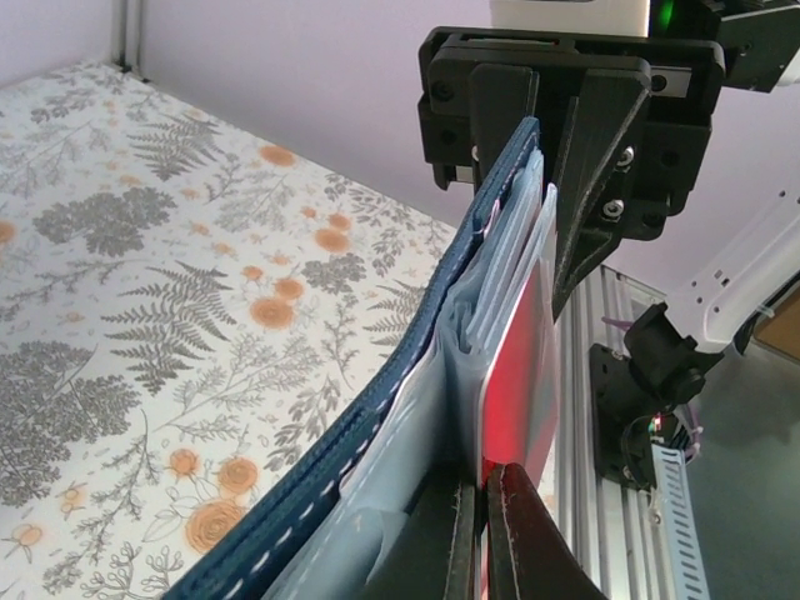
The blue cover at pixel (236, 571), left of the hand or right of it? Left
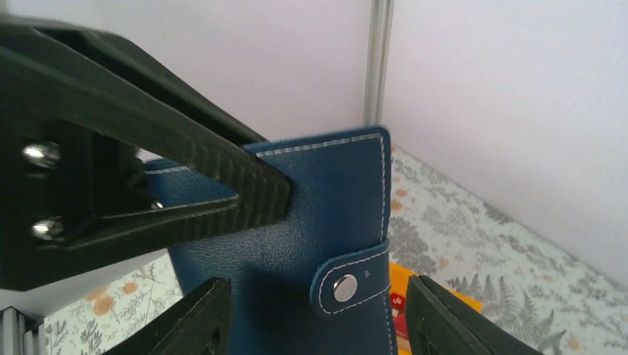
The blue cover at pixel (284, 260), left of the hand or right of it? Left
